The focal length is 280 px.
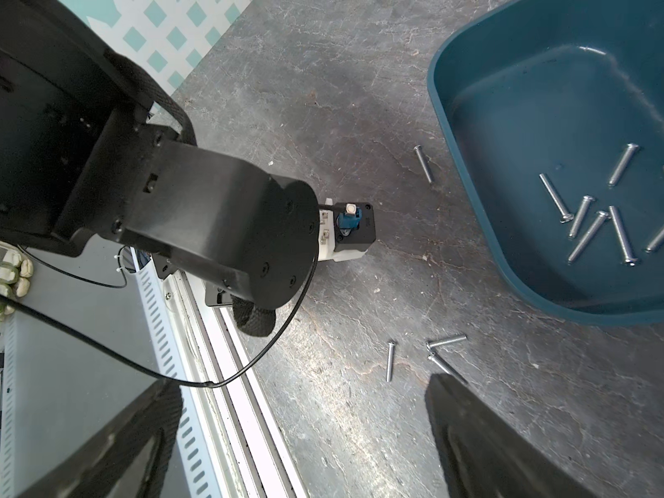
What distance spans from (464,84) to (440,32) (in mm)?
99

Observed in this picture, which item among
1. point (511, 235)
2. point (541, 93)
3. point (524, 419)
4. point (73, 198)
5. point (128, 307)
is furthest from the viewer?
point (128, 307)

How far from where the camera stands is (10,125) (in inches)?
3.27

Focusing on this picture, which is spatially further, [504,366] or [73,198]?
[504,366]

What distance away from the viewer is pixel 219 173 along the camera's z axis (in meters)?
0.099

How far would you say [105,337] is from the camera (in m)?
0.417

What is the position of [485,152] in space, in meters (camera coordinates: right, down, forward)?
(0.148, -0.089, 0.288)

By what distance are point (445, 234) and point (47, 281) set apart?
752 millimetres

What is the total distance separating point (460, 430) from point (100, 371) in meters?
0.525

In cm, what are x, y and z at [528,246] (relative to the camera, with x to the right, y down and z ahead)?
(16.4, -0.2, 25.4)

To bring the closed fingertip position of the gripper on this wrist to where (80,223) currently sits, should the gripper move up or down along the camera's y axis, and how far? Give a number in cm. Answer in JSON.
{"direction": "up", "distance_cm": 5.8}

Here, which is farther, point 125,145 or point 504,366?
point 504,366

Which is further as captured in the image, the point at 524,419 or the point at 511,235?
the point at 511,235

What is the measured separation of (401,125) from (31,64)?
0.318 meters

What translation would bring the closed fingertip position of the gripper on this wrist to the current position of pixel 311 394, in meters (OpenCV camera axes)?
(-0.014, 0.090, 0.190)

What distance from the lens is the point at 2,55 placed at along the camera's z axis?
0.255ft

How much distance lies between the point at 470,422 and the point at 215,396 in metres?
0.323

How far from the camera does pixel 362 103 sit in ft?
1.183

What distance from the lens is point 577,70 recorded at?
27.9 centimetres

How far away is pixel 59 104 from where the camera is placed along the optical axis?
9.3 centimetres

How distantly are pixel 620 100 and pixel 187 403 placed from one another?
521 mm

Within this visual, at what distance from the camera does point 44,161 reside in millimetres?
93

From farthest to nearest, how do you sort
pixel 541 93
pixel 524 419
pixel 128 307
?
1. pixel 128 307
2. pixel 541 93
3. pixel 524 419

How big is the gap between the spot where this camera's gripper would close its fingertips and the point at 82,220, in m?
0.117

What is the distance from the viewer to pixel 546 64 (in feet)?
0.951

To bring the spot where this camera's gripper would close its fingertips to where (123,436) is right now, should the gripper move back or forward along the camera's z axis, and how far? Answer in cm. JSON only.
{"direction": "back", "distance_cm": 2.8}

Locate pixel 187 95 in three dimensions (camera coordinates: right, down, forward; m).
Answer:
(-0.292, -0.288, 0.524)
